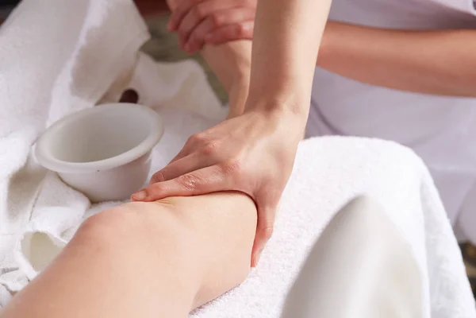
The white ceramic jar located at x=101, y=149 measures 12.3 centimeters across.
The picture puts the white bowl rim located at x=102, y=163 at a depth of 70.0 centimeters.
The white ceramic jar located at x=101, y=149 has a depth from the camera of 79.0 centimeters.
